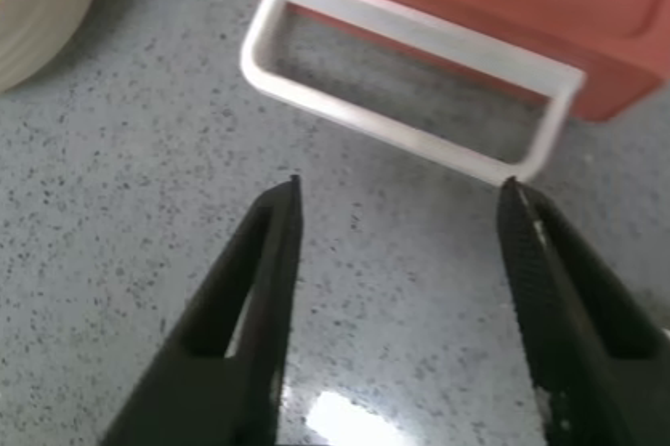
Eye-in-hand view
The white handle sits 23.9 centimeters from the camera.
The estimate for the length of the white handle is 15.2 centimeters.
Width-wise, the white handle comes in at 5.8 centimeters.
